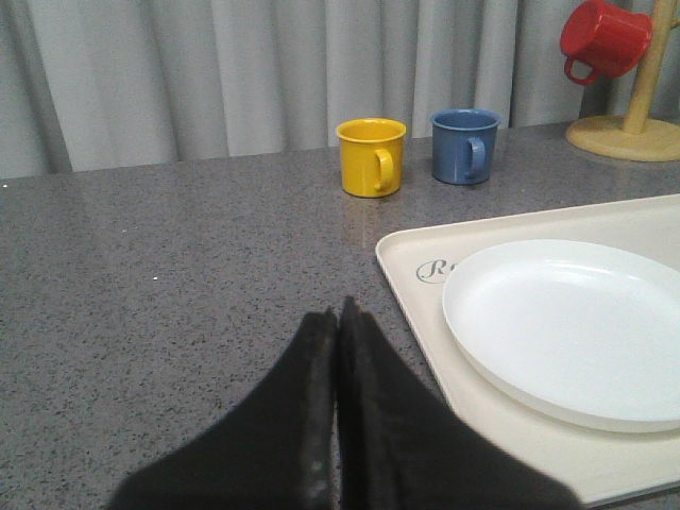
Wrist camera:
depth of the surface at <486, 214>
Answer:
Approximately 53.7 centimetres.
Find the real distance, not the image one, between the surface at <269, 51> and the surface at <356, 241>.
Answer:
Approximately 31.4 centimetres.
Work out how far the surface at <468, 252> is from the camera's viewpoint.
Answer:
Approximately 46.5 centimetres.
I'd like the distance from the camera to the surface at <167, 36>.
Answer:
Approximately 65.2 centimetres.
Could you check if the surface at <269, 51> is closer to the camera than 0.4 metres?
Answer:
No.
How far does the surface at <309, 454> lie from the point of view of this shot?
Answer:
Approximately 6.5 centimetres.
